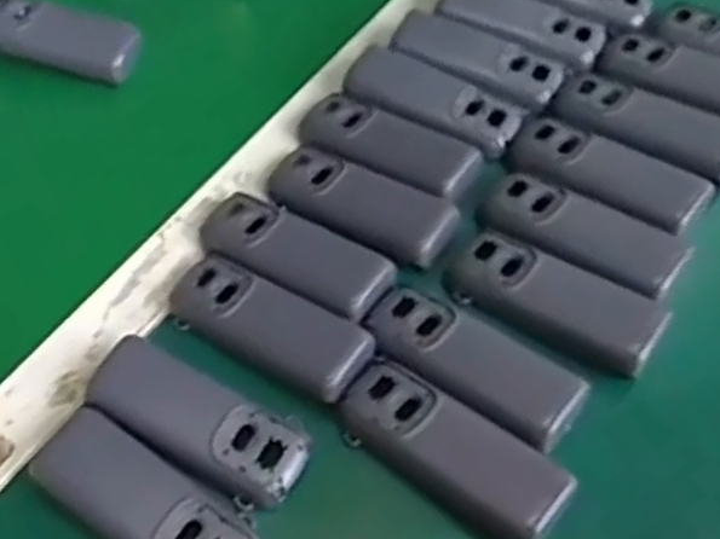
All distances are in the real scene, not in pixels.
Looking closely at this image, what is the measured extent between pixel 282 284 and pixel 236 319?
32 millimetres

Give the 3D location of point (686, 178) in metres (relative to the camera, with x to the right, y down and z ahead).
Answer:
(0.172, -0.049, 0.508)

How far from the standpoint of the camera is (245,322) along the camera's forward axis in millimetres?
439

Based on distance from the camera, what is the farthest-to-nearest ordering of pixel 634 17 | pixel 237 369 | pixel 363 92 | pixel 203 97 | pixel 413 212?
1. pixel 203 97
2. pixel 634 17
3. pixel 363 92
4. pixel 413 212
5. pixel 237 369

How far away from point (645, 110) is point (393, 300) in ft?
0.662

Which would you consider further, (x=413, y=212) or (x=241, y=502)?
(x=413, y=212)

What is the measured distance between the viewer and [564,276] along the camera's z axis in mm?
465

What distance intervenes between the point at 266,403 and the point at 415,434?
7.4 cm

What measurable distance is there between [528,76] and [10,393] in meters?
0.348

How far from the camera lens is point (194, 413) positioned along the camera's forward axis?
0.408m

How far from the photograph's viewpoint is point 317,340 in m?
0.431

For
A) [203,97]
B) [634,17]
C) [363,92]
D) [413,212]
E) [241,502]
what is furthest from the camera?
[203,97]

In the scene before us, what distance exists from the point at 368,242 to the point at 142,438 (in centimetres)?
15.9

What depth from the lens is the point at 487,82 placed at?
0.551 metres

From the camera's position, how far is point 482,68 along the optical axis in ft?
1.823

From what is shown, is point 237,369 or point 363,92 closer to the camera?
point 237,369

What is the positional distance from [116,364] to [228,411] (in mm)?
60

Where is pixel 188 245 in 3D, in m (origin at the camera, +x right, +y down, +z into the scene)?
(-0.094, -0.013, 0.484)

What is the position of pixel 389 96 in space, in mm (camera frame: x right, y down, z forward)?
(16, -102, 540)

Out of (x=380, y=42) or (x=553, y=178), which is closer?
(x=553, y=178)

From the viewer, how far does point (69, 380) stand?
432 mm

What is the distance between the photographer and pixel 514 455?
406mm

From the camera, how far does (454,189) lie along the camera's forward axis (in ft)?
1.620
